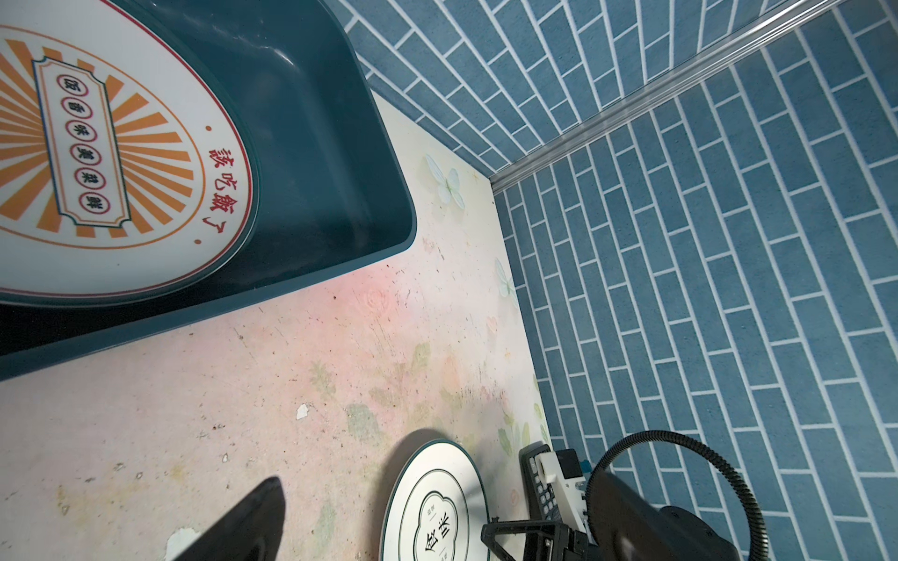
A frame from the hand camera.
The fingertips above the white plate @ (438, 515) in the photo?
Yes
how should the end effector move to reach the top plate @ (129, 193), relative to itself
Left by 173 millimetres; up by 62 millimetres; forward by 128 millimetres
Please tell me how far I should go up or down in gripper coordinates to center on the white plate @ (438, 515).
Down by 265 millimetres
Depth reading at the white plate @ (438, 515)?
353 millimetres
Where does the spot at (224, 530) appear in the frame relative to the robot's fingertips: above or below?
Below
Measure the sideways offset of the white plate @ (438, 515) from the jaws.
Right by 4 millimetres
